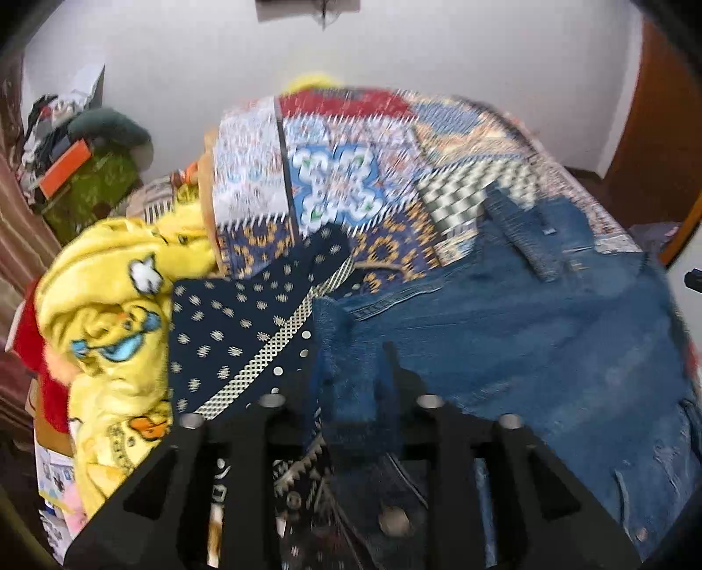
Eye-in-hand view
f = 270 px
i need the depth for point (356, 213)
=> 13.0 inches
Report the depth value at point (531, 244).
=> 8.6 inches
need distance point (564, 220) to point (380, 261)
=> 9.1 inches
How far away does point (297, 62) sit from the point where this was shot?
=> 31.1 inches
